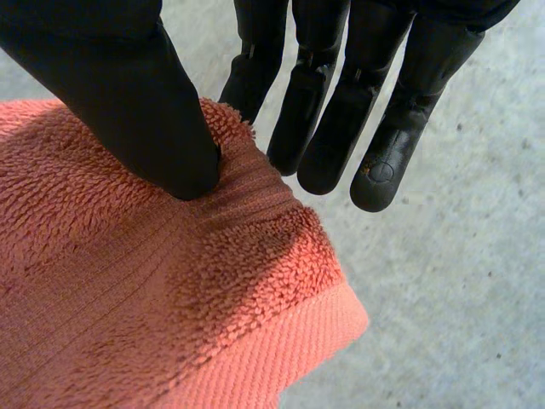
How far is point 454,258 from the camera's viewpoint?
0.553 m

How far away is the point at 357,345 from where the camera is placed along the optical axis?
56.3 cm

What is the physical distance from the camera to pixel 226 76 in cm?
59.8

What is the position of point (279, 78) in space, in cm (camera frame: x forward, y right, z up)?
(58.9, 1.8, 21.6)

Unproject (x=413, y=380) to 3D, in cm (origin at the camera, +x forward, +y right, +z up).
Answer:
(55.3, 23.9, -29.7)

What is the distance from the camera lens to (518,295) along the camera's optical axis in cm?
54.1

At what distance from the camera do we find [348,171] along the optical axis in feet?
1.882

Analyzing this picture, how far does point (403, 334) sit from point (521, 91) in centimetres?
44.9

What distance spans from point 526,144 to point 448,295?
28.0 cm

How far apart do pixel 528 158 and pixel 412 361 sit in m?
0.387

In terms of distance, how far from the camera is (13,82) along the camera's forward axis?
0.636m

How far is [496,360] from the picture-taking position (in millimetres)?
541

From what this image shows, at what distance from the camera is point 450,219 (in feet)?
1.821

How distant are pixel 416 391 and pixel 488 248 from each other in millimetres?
265
